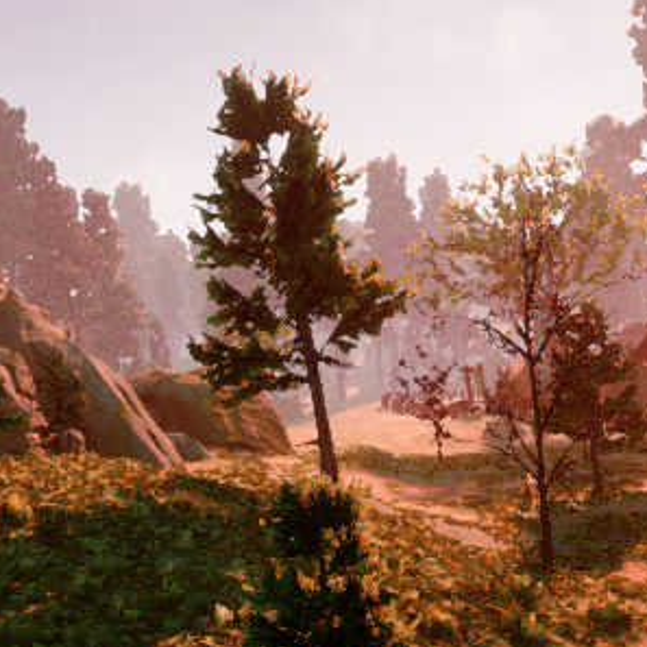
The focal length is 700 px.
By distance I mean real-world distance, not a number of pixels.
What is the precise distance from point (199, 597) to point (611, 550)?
1046 centimetres

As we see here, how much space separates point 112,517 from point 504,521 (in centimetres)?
1145

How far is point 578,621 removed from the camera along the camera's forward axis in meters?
12.4

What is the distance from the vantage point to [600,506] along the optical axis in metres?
22.0

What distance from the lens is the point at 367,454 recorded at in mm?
30909

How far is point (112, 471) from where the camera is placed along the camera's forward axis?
1727 centimetres

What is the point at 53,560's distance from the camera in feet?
37.4

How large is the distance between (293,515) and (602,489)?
786 inches

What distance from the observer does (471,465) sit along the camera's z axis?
32.3 meters

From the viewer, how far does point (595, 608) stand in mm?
12736

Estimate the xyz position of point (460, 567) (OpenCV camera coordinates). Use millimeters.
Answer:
(2727, 5066, 14242)

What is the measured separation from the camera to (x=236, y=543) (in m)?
13.7

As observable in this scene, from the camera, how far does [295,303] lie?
703 inches

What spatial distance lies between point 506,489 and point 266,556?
14354 mm

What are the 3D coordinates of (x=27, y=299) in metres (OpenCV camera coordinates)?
(-33.71, -2.48, 75.91)

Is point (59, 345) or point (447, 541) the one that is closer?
point (447, 541)

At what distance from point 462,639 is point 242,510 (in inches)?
261

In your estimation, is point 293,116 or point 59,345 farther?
point 59,345

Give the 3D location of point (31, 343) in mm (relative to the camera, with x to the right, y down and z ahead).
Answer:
(-11905, 860, 26996)

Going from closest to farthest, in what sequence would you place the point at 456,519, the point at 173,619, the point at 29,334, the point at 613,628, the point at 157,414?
1. the point at 173,619
2. the point at 613,628
3. the point at 456,519
4. the point at 29,334
5. the point at 157,414

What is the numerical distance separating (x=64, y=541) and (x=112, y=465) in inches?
250

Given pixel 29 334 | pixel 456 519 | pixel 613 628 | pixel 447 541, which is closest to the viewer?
pixel 613 628

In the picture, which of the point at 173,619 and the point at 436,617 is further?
the point at 436,617
